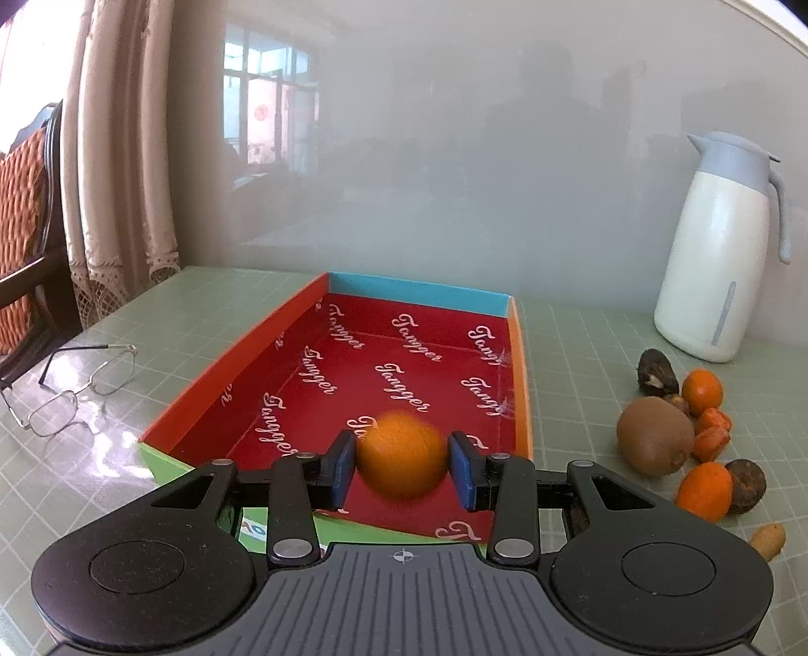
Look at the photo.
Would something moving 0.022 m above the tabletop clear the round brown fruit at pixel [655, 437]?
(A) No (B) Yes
A

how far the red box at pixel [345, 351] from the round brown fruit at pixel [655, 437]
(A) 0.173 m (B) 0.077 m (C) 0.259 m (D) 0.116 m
C

